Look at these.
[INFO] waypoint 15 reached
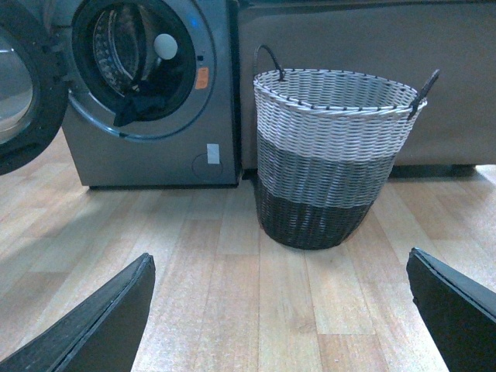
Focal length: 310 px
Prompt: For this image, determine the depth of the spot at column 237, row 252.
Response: 0.887 m

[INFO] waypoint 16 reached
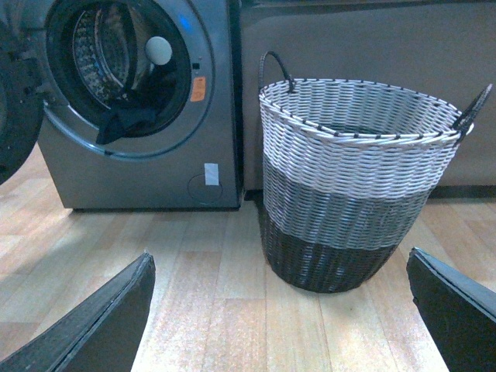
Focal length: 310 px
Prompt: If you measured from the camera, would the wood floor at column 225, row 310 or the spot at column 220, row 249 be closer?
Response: The wood floor at column 225, row 310

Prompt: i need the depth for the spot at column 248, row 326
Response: 0.674 m

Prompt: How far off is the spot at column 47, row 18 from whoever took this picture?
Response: 0.750 m

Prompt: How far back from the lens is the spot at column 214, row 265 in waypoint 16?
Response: 0.829 m

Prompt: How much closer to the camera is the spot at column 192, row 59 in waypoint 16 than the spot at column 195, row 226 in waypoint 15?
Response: 0.191 m

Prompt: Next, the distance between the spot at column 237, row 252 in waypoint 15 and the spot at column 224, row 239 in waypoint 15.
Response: 0.064 m

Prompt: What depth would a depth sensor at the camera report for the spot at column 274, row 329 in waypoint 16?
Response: 0.664 m

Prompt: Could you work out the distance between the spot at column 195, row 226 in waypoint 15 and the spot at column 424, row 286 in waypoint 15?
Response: 0.917 m

